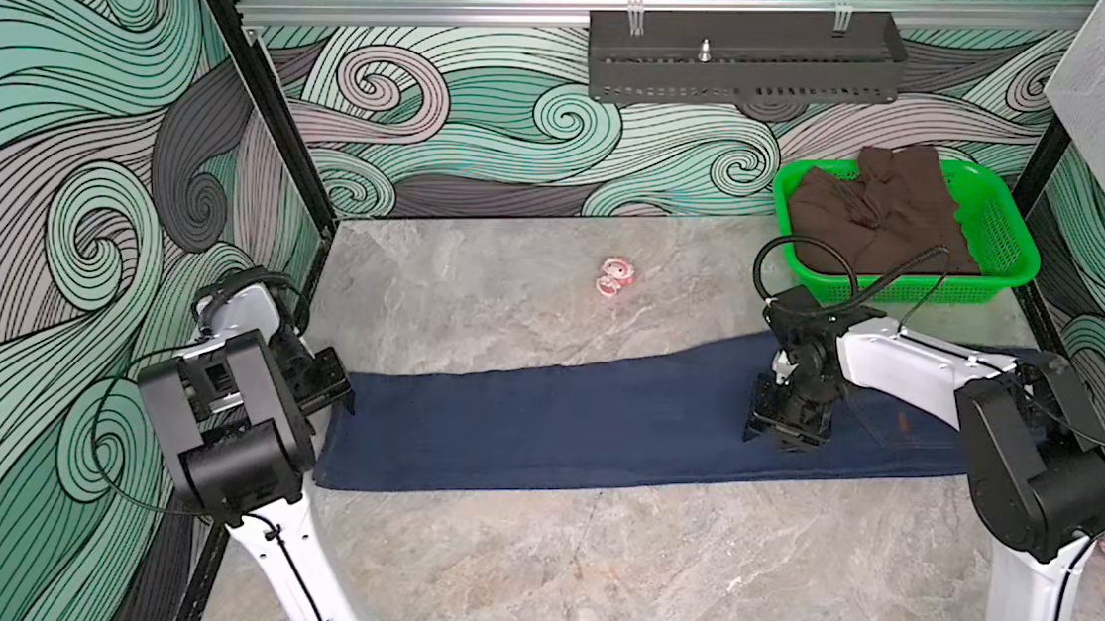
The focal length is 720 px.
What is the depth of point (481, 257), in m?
1.205
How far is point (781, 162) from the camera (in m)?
1.217
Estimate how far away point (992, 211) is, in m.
1.178
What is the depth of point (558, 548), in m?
0.878
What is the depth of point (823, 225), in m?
1.151
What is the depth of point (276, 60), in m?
1.056
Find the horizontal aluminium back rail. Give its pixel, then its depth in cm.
(694, 13), 94.7 cm
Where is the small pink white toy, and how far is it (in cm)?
(615, 272), 113.4 cm
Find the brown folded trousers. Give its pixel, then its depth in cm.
(887, 218), 115.7 cm
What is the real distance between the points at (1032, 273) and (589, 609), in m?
0.775
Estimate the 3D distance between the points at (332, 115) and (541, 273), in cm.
41.2
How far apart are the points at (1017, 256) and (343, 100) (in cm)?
106.7
